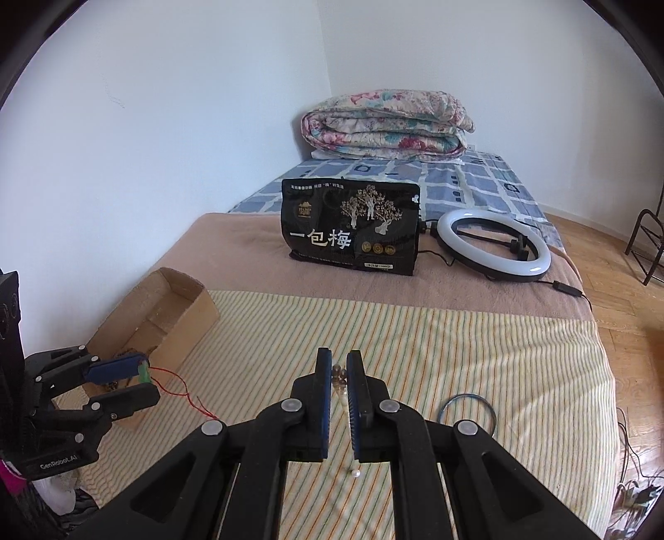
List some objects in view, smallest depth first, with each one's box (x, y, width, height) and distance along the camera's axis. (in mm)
- white ring light: [437, 209, 114, 73]; 355 mm
- cardboard box: [83, 268, 137, 161]; 391 mm
- black plastic bag: [281, 178, 139, 97]; 397 mm
- folded floral quilt: [302, 90, 172, 72]; 844 mm

